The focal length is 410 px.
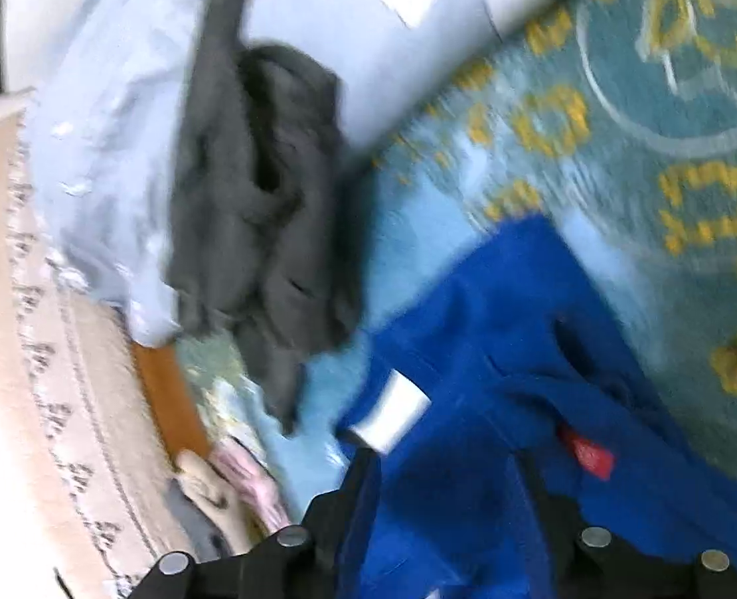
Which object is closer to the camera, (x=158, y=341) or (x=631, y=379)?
(x=631, y=379)

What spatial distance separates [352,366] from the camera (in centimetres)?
34.5

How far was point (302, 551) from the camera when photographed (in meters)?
0.070

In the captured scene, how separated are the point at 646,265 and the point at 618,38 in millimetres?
102

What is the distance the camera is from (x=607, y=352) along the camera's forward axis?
6.05 inches

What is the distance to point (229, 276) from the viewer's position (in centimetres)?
28.8

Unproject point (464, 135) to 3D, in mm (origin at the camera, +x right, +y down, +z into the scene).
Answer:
(48, -90, 204)

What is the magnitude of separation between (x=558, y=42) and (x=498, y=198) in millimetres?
87

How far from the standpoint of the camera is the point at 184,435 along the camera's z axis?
38.99 inches

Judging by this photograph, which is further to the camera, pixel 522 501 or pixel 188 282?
pixel 188 282

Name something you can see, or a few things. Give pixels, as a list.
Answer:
- pale pillow [98, 150]

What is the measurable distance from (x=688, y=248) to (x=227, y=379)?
0.702 meters

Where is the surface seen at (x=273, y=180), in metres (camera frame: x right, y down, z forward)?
(-0.060, -0.073, 0.241)

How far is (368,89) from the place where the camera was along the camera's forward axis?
206mm

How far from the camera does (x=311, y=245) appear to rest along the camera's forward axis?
0.814 ft

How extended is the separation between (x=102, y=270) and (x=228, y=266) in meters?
0.695

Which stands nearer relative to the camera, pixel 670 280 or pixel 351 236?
pixel 670 280

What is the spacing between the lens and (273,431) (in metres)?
0.558
